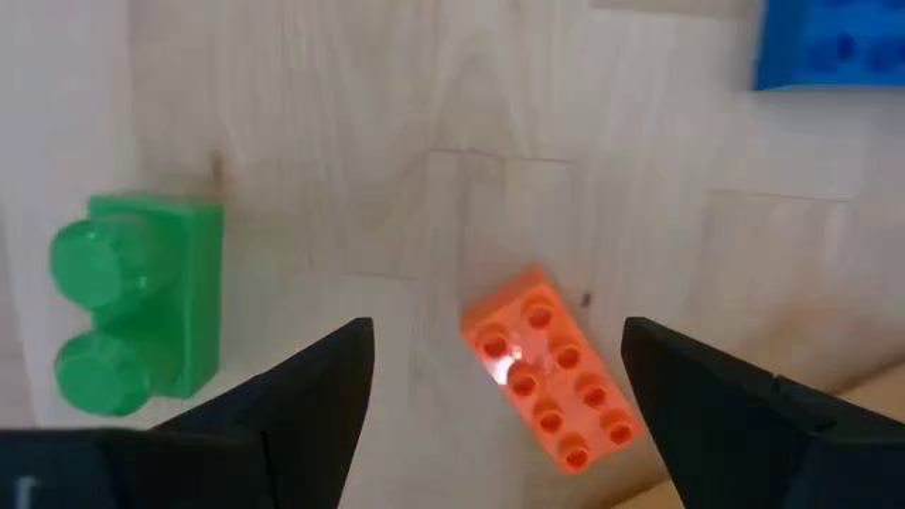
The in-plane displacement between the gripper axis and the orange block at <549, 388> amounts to 1.8 centimeters to the right and 3.1 centimeters down.
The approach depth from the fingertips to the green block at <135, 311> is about 1.9 centimeters.
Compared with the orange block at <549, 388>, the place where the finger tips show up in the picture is higher.
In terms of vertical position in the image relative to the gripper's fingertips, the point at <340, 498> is further down.
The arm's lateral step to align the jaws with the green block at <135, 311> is 10.2 centimeters to the left.
